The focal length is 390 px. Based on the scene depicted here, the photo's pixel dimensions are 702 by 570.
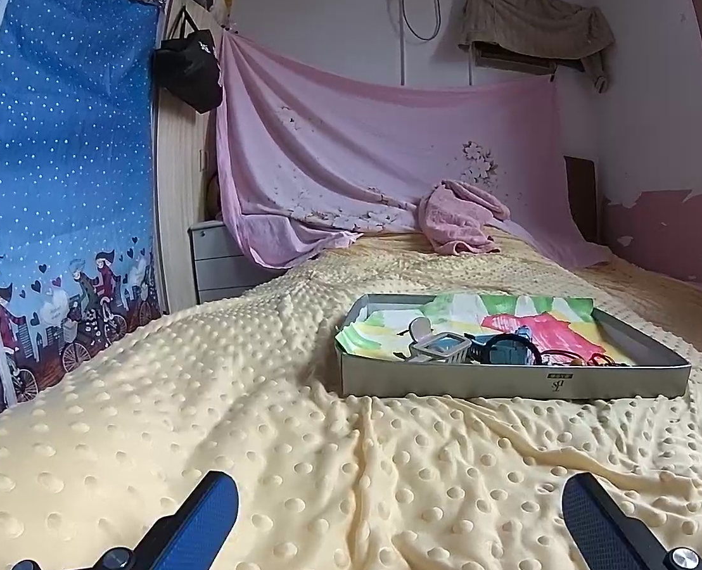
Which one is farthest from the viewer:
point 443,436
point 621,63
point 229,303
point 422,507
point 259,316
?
point 621,63

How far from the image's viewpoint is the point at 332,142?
5.688 ft

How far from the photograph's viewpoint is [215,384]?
299 millimetres

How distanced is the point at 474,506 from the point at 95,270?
100.7cm

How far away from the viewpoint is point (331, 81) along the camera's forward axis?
5.777 ft

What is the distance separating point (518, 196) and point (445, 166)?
0.38 metres

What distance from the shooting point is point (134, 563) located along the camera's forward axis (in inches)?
2.24

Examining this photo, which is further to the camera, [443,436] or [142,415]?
[443,436]

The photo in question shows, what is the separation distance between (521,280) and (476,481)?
2.334 feet

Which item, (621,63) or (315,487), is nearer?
(315,487)

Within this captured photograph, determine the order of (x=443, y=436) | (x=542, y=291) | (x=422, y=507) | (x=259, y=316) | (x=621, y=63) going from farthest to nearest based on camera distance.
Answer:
1. (x=621, y=63)
2. (x=542, y=291)
3. (x=259, y=316)
4. (x=443, y=436)
5. (x=422, y=507)

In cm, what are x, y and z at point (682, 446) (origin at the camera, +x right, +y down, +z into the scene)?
(24.3, 10.6, 19.1)

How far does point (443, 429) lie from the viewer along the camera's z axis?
249 millimetres

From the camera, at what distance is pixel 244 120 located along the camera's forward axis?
1.64 m

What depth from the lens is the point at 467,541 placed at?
158 millimetres

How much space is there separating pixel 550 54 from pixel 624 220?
93.2cm

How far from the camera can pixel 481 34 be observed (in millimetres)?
1568

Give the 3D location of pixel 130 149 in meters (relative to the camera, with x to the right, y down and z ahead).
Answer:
(-0.673, -0.441, 1.007)

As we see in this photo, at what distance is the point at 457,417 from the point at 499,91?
1.96m

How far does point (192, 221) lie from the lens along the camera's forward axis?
61.08 inches

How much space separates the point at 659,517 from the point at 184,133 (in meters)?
1.75

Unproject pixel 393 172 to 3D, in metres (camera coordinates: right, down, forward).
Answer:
(0.180, -0.515, 1.720)

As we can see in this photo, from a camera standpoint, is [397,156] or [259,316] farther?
[397,156]
